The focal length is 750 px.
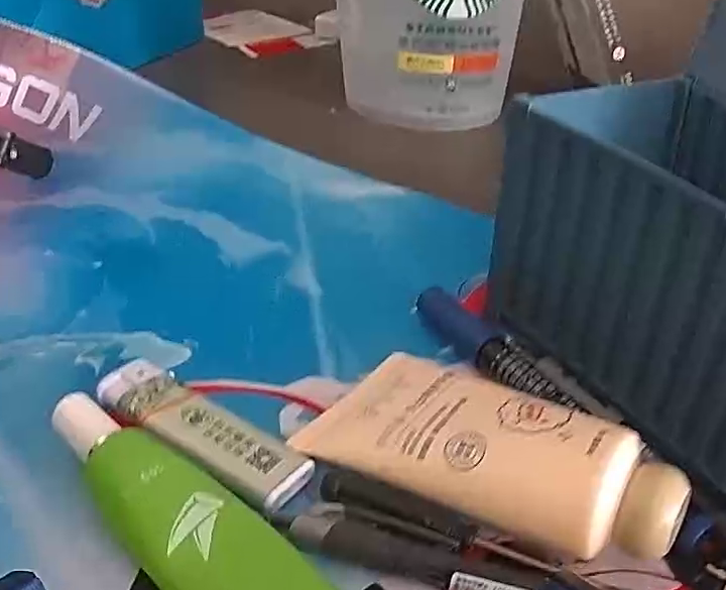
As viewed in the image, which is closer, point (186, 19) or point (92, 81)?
point (92, 81)

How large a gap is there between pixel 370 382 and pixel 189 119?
0.841ft

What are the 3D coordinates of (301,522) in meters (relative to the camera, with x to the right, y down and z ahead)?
(-0.017, 0.064, 0.204)

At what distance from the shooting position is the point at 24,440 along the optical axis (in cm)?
23.5

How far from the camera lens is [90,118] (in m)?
0.451

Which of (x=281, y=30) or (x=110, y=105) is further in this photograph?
(x=281, y=30)

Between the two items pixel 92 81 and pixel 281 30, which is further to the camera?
pixel 281 30

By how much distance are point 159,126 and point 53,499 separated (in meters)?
0.286

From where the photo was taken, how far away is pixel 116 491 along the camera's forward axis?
20.0cm

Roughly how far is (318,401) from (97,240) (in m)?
0.156

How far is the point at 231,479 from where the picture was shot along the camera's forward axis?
0.218m

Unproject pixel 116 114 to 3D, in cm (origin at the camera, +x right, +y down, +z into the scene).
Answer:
(-15.3, -11.8, 45.0)

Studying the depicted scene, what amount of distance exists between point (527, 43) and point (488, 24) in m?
0.157

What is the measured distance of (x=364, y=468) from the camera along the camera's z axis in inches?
8.64

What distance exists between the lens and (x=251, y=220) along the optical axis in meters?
0.367

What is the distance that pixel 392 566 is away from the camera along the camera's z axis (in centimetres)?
19.9

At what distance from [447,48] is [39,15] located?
11.24 inches

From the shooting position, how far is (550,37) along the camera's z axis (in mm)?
550

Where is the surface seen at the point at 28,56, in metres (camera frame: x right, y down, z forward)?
(-0.210, -0.160, 0.435)

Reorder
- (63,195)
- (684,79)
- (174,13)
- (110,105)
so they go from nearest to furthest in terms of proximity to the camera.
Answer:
(684,79) < (63,195) < (110,105) < (174,13)

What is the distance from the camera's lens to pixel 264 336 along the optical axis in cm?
29.0

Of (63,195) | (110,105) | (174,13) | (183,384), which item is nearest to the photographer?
(183,384)

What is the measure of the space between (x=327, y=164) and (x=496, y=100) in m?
0.147
